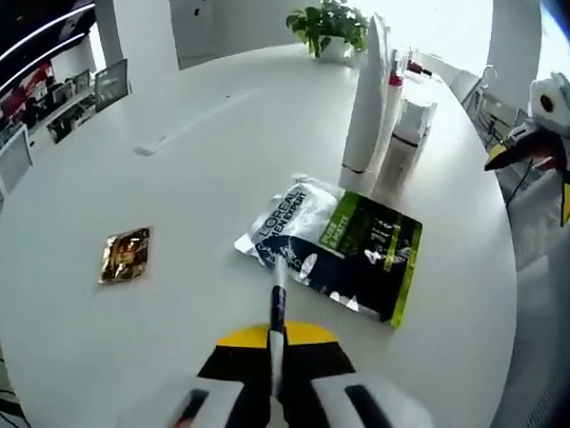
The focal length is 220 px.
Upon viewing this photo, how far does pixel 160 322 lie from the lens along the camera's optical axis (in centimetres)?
14.7

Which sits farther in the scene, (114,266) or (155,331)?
(114,266)

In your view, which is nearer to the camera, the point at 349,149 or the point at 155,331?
the point at 155,331

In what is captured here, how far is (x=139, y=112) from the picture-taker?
1.491 feet

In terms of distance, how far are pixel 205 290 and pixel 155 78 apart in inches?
112.26

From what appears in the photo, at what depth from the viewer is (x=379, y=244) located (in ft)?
0.643

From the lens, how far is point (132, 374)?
11.2 centimetres

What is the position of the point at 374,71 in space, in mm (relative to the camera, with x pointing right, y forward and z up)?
(71, 137, 111)

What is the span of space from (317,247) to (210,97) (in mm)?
454

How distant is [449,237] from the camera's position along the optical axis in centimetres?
20.4

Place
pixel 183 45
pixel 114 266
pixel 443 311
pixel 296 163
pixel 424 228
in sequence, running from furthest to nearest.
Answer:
1. pixel 183 45
2. pixel 296 163
3. pixel 424 228
4. pixel 114 266
5. pixel 443 311

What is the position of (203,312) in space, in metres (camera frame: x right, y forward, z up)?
(-0.064, 0.157, -0.078)

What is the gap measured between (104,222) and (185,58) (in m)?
3.633

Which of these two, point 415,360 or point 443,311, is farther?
point 443,311

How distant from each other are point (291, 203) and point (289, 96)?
0.331 m

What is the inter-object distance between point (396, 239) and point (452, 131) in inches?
16.96

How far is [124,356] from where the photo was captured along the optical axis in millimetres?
122

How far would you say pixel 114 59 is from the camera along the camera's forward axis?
149.8 cm

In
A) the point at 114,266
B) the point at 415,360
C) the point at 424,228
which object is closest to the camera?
the point at 415,360

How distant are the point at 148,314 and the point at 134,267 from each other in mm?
54

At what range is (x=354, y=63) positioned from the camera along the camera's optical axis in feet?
2.546

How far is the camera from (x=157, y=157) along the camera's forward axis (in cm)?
29.7

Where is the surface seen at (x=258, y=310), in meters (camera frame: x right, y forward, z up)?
(-0.020, 0.160, -0.075)
